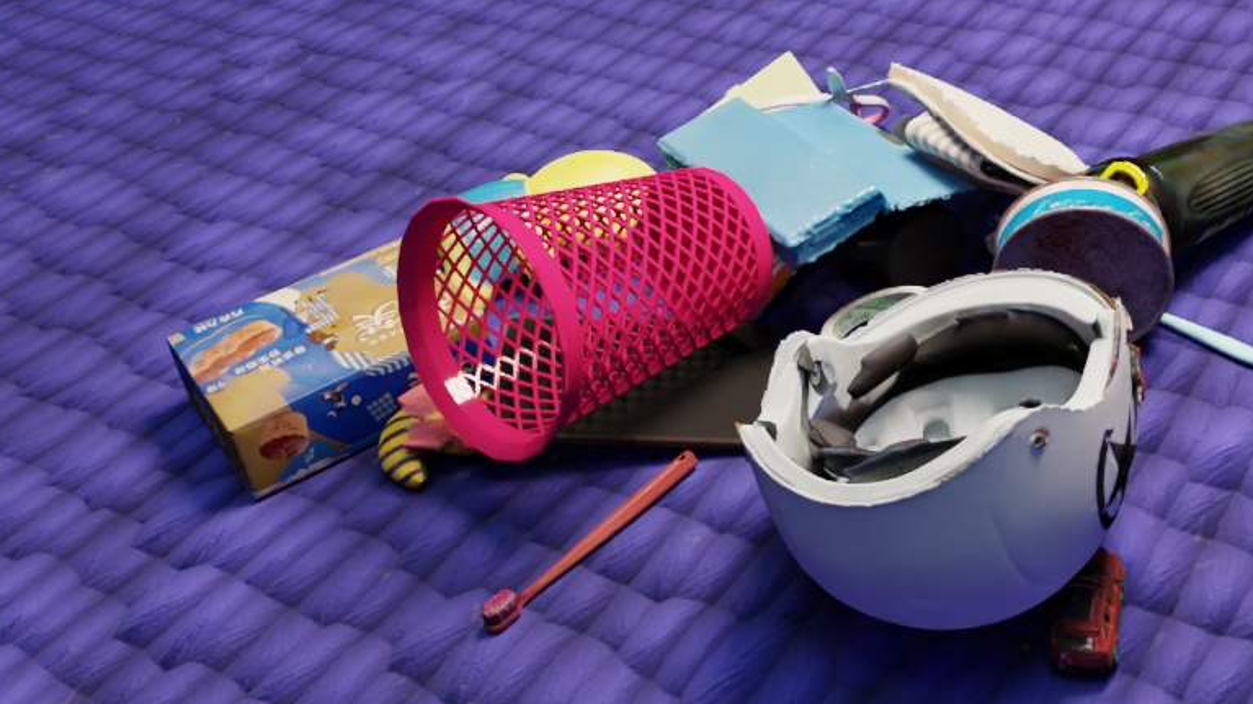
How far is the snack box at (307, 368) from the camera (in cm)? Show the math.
Edge pixels: (168, 346), (400, 244)
Actual span parallel to the image plane ≈ 19.6 cm
Span in the image = √((400 - 168)² + (346 - 244)²) = 253 px
Focal length ≈ 1500 px
Distance from the camera = focal length · actual span / span in the image = 1500 · 19.6 / 253 = 116.2 cm
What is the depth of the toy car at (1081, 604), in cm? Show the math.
Edge pixels: (1103, 547), (1090, 677)
Actual span parallel to the image plane ≈ 7.8 cm
Span in the image = √((1103 - 1090)² + (677 - 547)²) = 131 px
Distance from the camera = focal length · actual span / span in the image = 1500 · 7.8 / 131 = 89.3 cm
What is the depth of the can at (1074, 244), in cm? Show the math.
Edge pixels: (1006, 210), (1172, 293)
Actual span parallel to the image plane ≈ 13.7 cm
Span in the image = √((1172 - 1006)² + (293 - 210)²) = 186 px
Distance from the camera = focal length · actual span / span in the image = 1500 · 13.7 / 186 = 110.5 cm
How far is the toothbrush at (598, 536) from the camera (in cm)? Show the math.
Edge pixels: (482, 627), (692, 451)
Actual span parallel to the image plane ≈ 18.3 cm
Span in the image = √((692 - 482)² + (627 - 451)²) = 274 px
Distance from the camera = focal length · actual span / span in the image = 1500 · 18.3 / 274 = 100.2 cm
